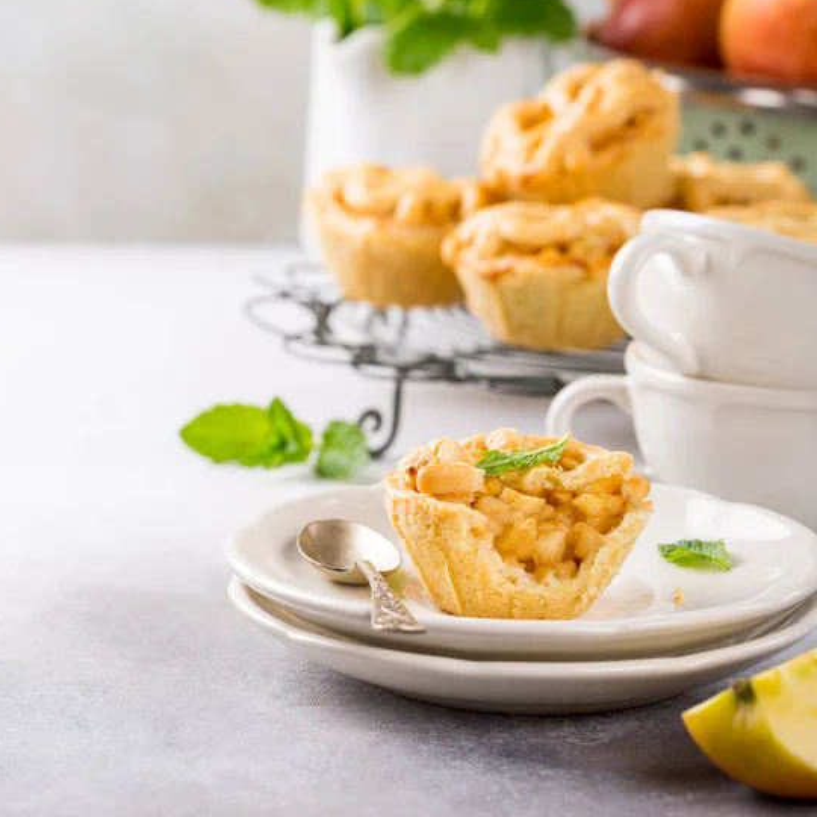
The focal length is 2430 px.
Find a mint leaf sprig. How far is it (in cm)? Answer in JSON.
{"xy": [274, 439], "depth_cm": 82.1}
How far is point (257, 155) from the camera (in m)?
1.435
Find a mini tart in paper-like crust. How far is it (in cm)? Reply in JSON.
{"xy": [518, 527], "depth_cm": 63.0}
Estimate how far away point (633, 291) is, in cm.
73.6
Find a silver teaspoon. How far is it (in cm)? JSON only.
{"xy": [359, 566], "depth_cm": 64.2}
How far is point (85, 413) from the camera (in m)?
0.899
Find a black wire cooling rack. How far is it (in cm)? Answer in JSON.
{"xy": [407, 344], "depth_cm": 102.0}
